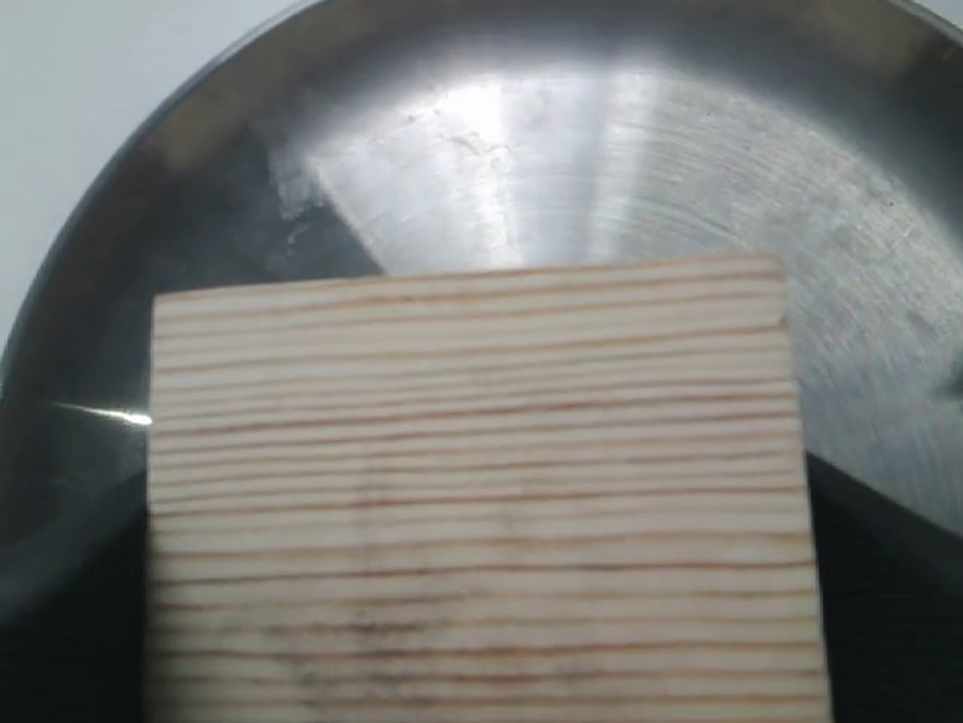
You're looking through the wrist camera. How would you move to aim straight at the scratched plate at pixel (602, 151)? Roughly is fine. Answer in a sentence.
You point straight at the scratched plate at pixel (602, 151) after moving 0.03 metres to the right and 0.05 metres up.

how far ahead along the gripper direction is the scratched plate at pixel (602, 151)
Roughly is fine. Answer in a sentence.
Projected onto the approach axis, the distance from the fingertips to the scratched plate at pixel (602, 151) comes to 0.08 metres.

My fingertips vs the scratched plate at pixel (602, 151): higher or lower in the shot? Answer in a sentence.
The fingertips are lower in the shot.

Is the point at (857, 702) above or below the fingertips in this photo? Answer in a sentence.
In the photo, the point at (857, 702) is below the fingertips.

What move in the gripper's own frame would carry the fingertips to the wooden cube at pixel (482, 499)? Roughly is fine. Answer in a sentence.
The end effector reaches the wooden cube at pixel (482, 499) with its fingertips after moving 0.00 metres to the left, 0.03 metres up and 0.03 metres back.

